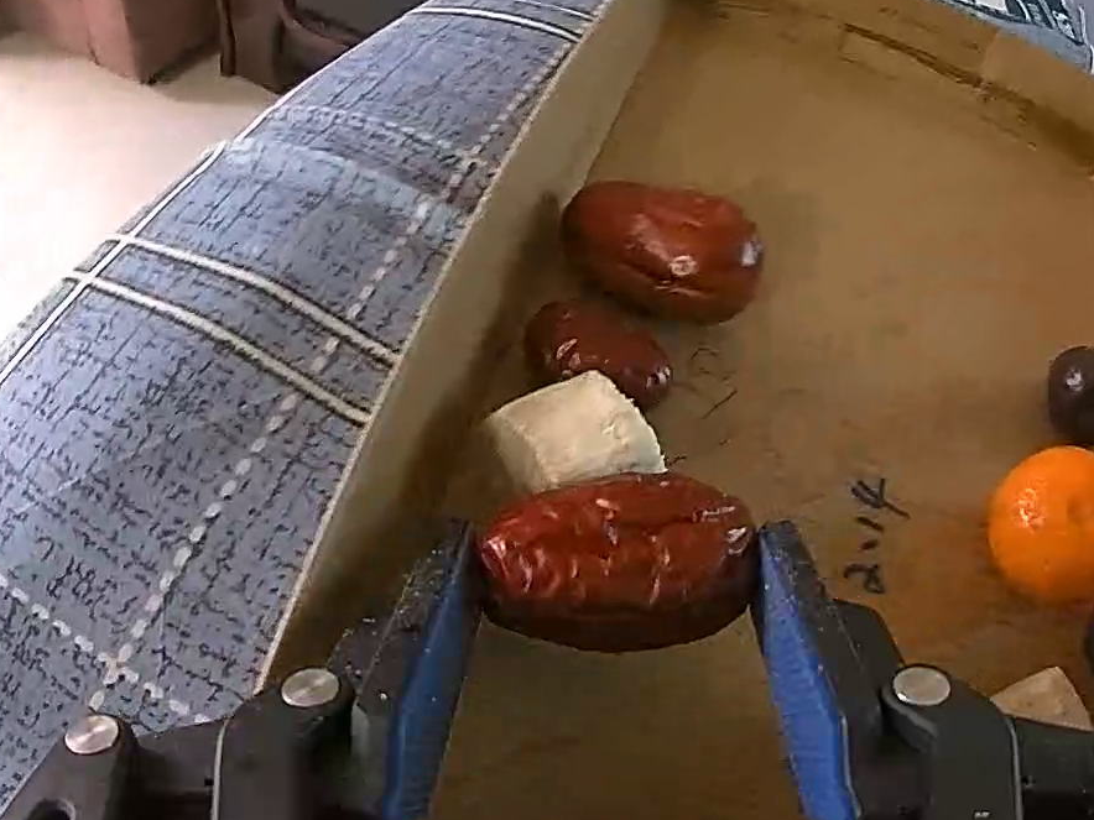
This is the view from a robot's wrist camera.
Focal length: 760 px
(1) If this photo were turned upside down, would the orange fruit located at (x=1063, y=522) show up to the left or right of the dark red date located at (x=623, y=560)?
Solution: left
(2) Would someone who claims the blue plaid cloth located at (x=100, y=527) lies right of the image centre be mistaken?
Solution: yes
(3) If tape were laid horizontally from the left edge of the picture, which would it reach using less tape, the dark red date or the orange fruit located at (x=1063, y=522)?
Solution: the dark red date
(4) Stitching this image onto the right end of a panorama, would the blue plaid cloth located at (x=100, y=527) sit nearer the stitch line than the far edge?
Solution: yes
